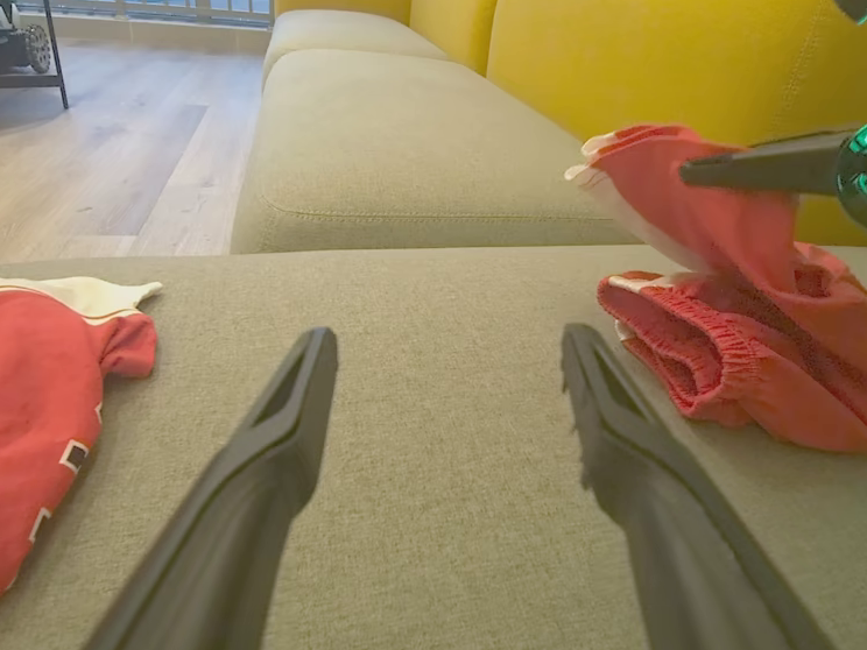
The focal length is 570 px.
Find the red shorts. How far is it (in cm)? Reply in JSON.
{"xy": [755, 362], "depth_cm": 27.1}
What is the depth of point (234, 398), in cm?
29.1
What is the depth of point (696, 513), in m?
0.07
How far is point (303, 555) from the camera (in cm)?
22.3
